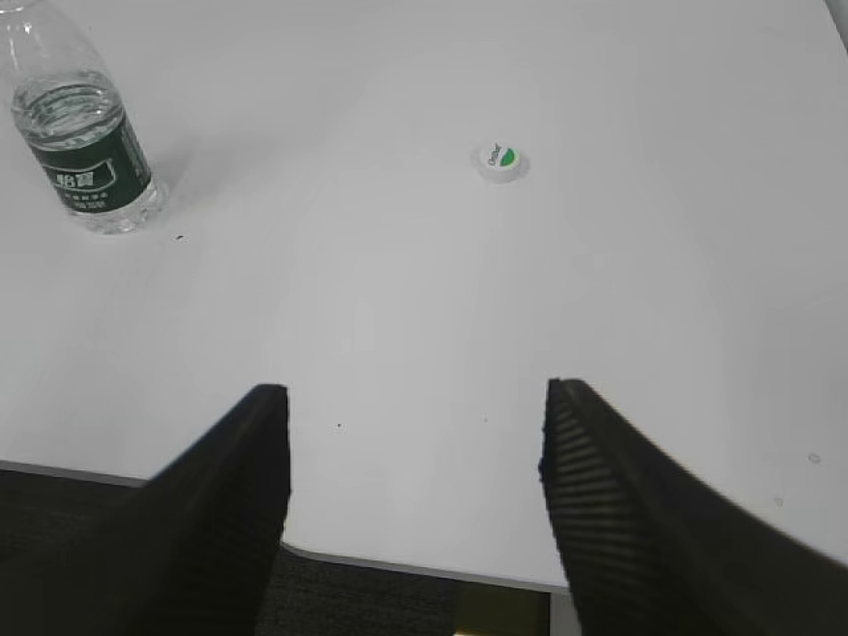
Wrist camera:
to get centred horizontally in the frame, the bottle at pixel x=60, y=93 needs to go right.
With respect to the bottle at pixel x=60, y=93, the small white green-marked screw cap at pixel x=496, y=159 is positioned to the right in the frame.
